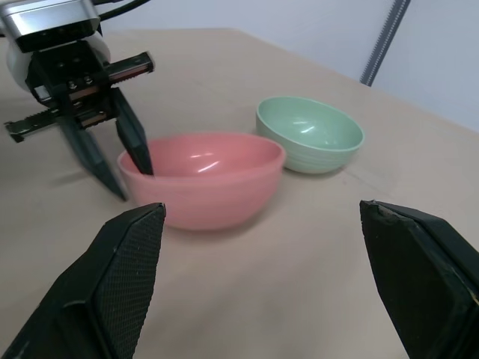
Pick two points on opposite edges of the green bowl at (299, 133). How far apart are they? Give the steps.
Real span ~ 11.1 cm
Endpoints: (257, 119), (355, 152)
Span in pixels = sqrt((355 - 257)**2 + (152 - 119)**2) = 103 px
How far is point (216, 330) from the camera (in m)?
0.187
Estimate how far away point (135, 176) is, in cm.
20.2
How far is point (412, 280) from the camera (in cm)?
7.0
